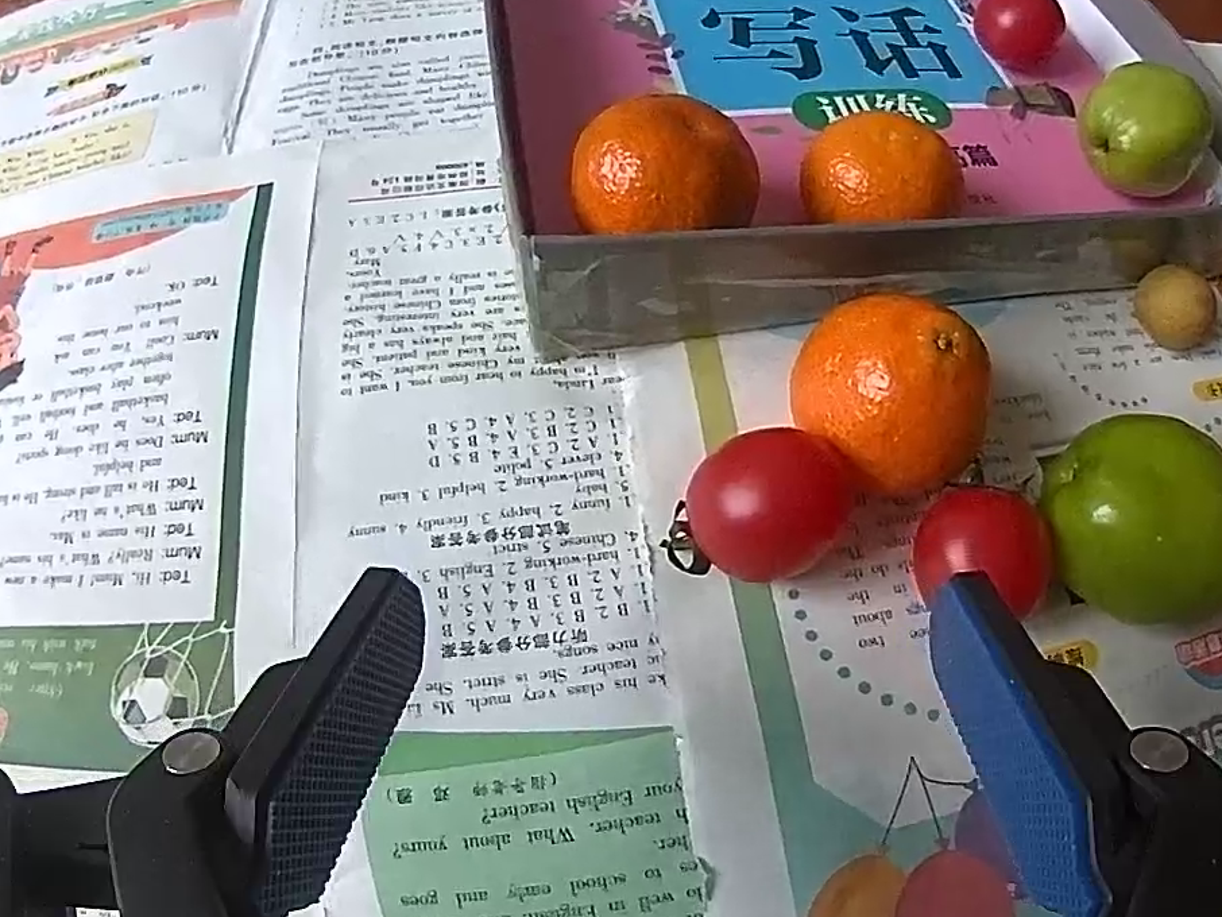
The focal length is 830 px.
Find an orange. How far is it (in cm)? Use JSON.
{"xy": [892, 374], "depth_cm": 15.3}
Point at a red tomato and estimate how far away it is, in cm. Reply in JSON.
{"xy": [772, 490], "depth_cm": 14.9}
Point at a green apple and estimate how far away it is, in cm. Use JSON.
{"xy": [1147, 119], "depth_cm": 20.2}
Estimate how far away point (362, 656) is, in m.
0.092
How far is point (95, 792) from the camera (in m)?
0.064
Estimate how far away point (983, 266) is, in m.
0.191
